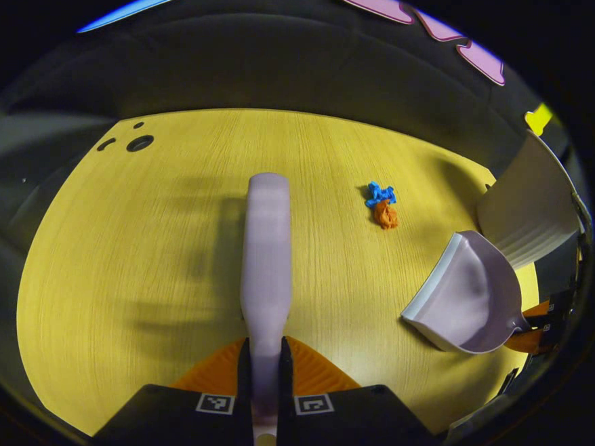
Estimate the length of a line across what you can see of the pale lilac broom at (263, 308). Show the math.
Real size ~ 2.9 cm
Endpoints: (242, 308), (289, 308)
Apparent size = 289 - 242 = 47 px
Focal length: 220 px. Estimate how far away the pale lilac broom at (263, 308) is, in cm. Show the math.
Depth = focal length * real size / apparent size = 220 * 2.9 / 47 = 13.6 cm
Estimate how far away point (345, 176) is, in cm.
28.3
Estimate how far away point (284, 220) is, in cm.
15.2
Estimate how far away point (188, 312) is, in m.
0.187
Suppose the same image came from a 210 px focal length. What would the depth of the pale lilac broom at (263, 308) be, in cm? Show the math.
Depth = focal length * real size / apparent size = 210 * 2.9 / 47 = 13.0 cm
